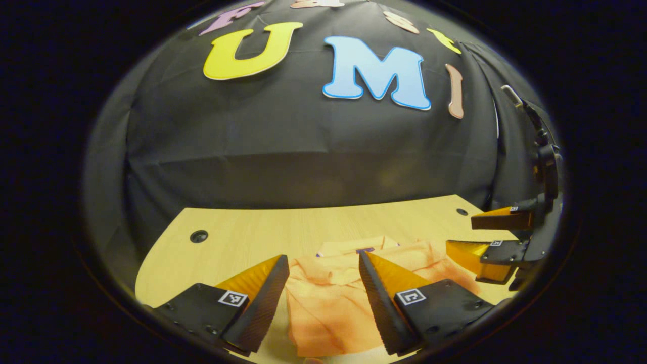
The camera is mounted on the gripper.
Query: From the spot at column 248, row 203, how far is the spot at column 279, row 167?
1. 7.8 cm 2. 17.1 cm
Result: 2.
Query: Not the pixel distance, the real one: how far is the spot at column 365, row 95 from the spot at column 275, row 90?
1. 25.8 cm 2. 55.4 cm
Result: 1.
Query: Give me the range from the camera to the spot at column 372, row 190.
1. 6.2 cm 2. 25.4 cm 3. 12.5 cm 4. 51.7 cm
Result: 4.
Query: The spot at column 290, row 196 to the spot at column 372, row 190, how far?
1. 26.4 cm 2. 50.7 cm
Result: 1.
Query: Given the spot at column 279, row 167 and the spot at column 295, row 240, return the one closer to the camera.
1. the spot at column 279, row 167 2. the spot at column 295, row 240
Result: 2.
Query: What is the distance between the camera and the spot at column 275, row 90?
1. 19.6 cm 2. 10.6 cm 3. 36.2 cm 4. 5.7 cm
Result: 3.
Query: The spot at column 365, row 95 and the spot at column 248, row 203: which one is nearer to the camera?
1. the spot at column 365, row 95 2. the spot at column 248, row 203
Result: 1.
